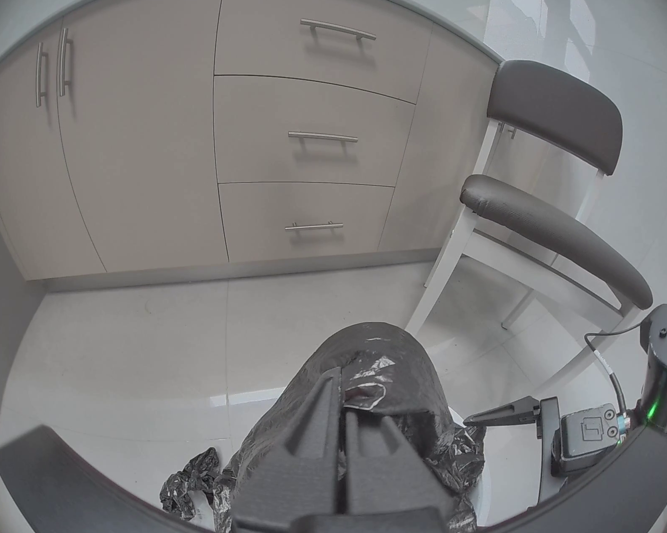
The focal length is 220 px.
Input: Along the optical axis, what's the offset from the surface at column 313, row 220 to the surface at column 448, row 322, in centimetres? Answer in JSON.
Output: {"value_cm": 8.5}
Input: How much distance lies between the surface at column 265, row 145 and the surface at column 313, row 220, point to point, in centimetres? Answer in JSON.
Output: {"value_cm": 22.2}
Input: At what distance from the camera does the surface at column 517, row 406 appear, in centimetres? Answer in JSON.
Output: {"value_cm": 13.8}
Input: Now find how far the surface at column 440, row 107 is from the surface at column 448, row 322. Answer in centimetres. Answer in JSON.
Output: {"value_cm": 63.7}
